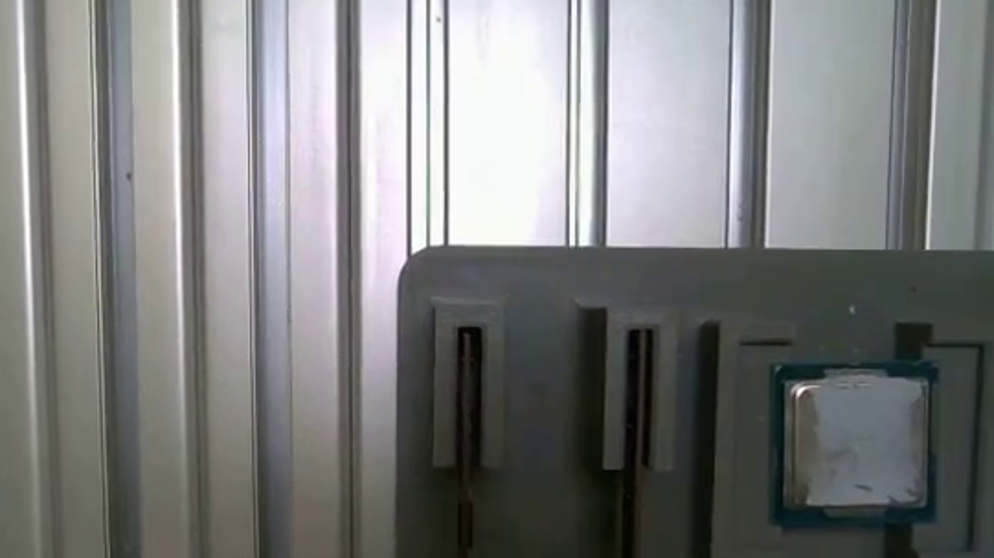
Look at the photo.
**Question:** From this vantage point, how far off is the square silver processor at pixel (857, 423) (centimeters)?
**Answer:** 16 cm

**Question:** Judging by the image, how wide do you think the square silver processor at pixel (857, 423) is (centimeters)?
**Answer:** 3 cm

